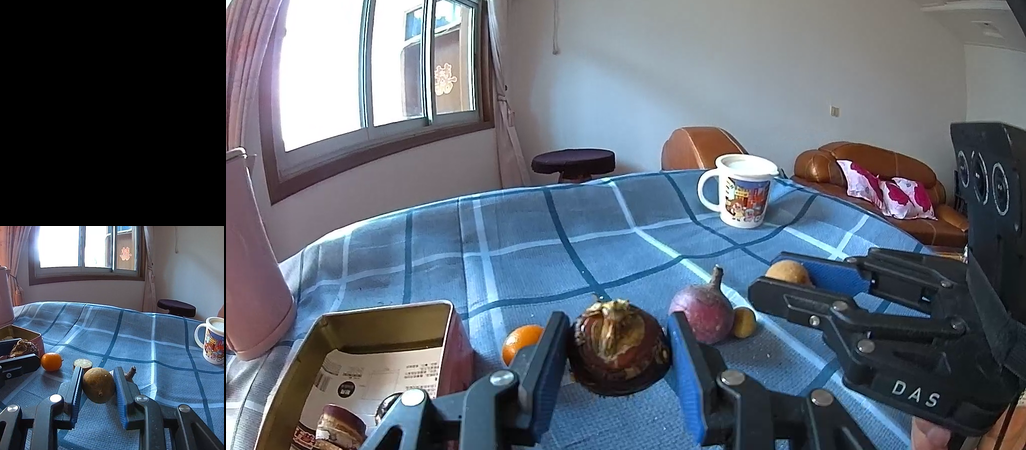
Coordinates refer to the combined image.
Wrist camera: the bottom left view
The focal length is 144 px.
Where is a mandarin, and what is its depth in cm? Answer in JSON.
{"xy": [51, 361], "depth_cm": 24.7}
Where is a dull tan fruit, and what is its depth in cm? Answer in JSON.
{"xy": [99, 385], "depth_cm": 9.8}
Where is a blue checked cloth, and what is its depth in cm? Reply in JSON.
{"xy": [177, 360], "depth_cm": 29.1}
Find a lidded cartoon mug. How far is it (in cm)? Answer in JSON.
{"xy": [216, 340], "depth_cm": 24.2}
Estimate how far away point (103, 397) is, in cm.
9.8
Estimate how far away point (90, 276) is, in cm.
151.5
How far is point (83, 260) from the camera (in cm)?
144.8
